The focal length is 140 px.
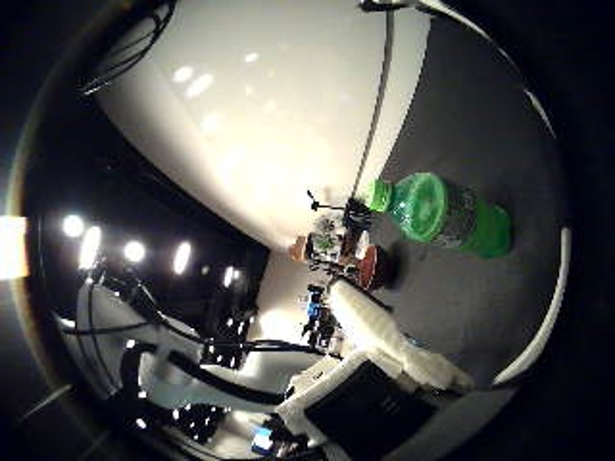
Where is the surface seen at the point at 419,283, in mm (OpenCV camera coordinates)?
(287, 144, 307)

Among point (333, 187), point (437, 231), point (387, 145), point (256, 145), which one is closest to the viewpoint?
point (437, 231)

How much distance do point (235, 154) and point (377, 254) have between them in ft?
4.416

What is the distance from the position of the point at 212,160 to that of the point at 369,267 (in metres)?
1.686

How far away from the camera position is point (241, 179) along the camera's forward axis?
154.8cm

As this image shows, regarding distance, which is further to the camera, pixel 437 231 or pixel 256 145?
pixel 256 145

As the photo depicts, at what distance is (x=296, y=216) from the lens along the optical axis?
7.223ft

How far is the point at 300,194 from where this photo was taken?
158.5cm

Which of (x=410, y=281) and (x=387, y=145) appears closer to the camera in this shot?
(x=410, y=281)

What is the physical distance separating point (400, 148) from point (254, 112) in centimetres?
86.1

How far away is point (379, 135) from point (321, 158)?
17.22 inches

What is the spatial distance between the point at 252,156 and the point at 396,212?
1301 mm

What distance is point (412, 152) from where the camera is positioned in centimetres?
46.4

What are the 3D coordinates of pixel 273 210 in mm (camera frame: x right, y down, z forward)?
(-506, -255, 2185)

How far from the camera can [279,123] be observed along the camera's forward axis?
0.798 m

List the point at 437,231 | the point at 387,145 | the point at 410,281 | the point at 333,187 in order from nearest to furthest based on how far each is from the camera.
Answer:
the point at 437,231, the point at 410,281, the point at 387,145, the point at 333,187

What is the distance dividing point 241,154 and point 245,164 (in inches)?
5.10

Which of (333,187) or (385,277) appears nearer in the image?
(385,277)

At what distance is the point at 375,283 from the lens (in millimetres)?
453

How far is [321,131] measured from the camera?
31.27 inches

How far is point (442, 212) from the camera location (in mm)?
96

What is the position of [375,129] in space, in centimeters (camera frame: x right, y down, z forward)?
(37.4, -53.7, 67.6)

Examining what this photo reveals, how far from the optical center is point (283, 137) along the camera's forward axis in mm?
899
